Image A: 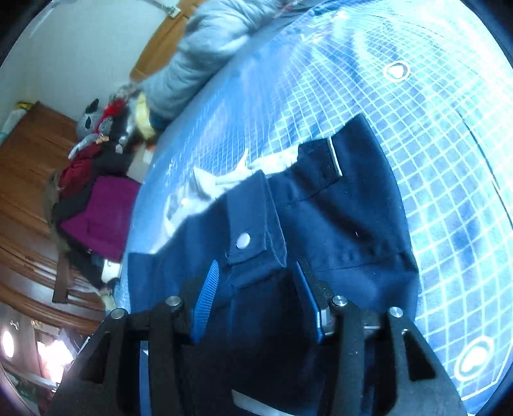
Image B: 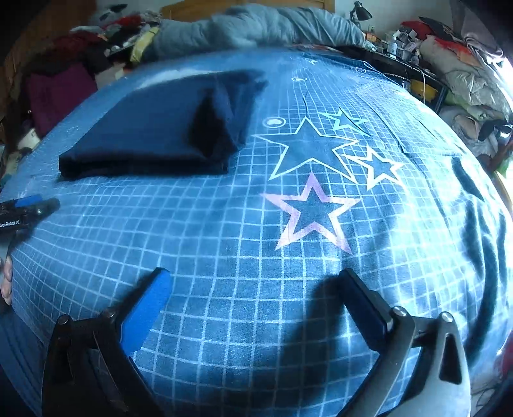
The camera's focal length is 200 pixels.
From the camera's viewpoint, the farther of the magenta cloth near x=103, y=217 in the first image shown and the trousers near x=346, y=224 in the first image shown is the magenta cloth.
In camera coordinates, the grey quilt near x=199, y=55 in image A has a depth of 24.6 in.
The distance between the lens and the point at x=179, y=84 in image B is 9.1 in.
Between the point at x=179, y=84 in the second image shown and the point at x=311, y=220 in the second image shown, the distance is 10.7 in.
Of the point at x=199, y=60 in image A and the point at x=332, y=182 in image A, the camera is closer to the point at x=332, y=182 in image A.
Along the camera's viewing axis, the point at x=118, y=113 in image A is 43.9 in out.
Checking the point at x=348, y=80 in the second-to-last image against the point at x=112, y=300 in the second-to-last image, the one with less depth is the point at x=348, y=80 in the second-to-last image.
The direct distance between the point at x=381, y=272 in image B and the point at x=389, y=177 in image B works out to 4.1 in.
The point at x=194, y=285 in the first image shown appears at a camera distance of 3.4 in.
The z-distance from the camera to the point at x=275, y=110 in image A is 10.5 in.
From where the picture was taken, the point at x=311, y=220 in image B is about 5.3 in away.
